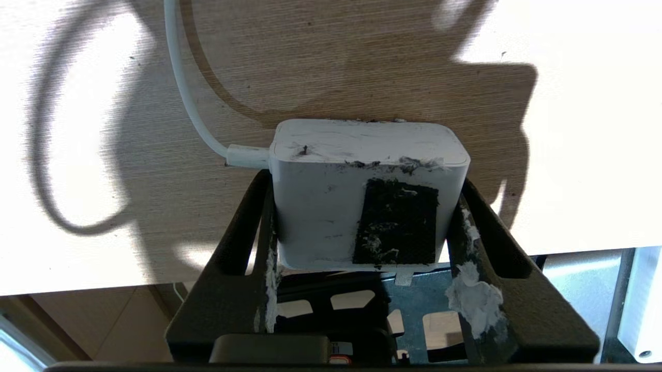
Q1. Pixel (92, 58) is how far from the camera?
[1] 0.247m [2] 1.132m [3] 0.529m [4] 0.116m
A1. 4

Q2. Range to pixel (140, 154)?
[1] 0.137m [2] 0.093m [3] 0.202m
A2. 1

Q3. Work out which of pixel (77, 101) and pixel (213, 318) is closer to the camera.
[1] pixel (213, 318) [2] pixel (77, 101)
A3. 1

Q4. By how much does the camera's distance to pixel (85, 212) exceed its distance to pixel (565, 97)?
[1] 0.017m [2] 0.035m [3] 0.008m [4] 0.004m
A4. 2

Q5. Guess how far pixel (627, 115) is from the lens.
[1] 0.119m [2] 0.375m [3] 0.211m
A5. 1

